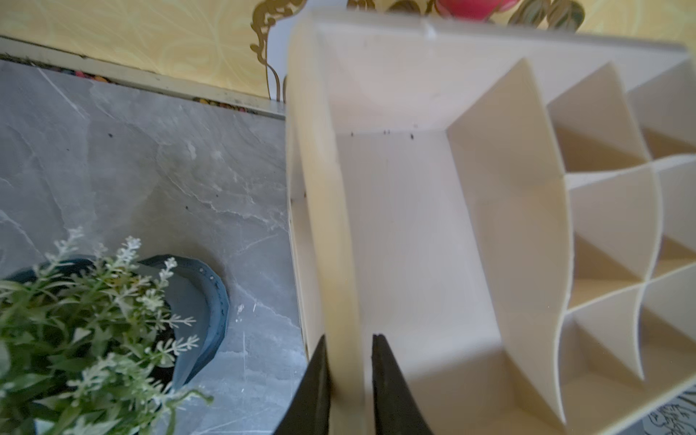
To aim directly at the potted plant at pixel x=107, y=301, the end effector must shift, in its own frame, down.
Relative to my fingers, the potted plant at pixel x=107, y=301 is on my left.
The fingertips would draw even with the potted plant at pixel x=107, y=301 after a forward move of 2.1 inches.
